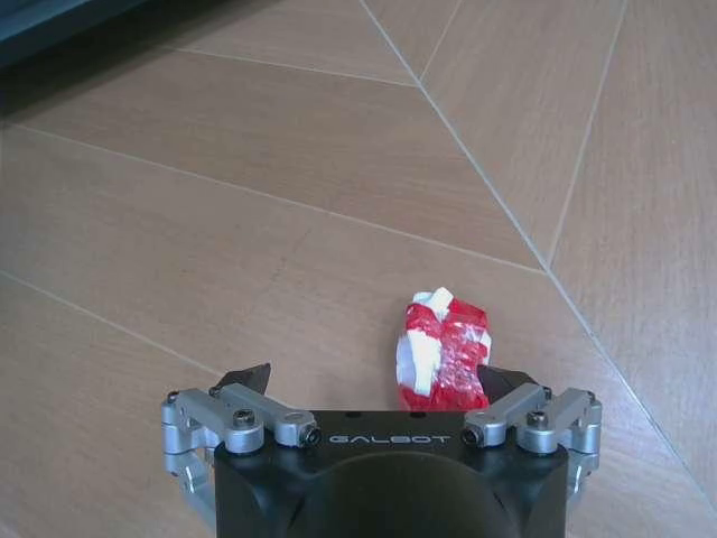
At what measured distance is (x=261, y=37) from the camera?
447 millimetres

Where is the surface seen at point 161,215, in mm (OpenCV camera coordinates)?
(-161, -48, 370)

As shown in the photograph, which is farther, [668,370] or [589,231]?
[589,231]

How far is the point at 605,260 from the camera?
282 mm

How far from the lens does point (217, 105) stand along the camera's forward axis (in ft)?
1.36

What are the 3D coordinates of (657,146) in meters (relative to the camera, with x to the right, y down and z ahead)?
(0.217, -0.090, 0.310)

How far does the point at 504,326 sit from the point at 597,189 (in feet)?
0.40

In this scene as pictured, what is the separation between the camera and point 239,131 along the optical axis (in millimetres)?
395

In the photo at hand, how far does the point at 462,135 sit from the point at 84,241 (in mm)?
329

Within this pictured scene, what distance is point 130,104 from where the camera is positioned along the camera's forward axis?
17.39 inches

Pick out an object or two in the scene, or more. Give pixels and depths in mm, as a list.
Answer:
- red-and-white wrapper [443,351]: 254 mm

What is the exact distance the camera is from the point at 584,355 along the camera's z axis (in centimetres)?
26.0

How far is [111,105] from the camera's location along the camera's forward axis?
0.45 meters

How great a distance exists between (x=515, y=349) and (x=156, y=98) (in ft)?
1.34

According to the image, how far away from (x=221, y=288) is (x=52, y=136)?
28.3 centimetres

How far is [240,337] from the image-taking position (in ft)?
1.01

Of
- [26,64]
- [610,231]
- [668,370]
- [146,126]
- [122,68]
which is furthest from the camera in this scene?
[26,64]

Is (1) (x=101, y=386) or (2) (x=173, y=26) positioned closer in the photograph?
(1) (x=101, y=386)
